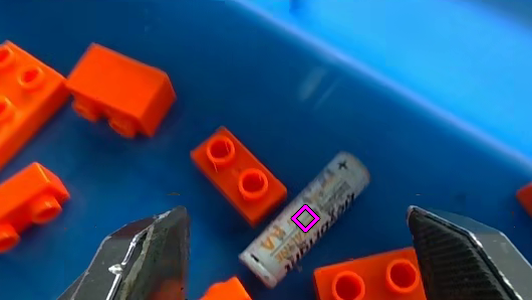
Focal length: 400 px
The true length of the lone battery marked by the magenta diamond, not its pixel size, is 4.9 cm.
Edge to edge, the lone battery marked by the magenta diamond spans 1.4 cm.
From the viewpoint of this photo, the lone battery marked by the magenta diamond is 12.0 cm away.
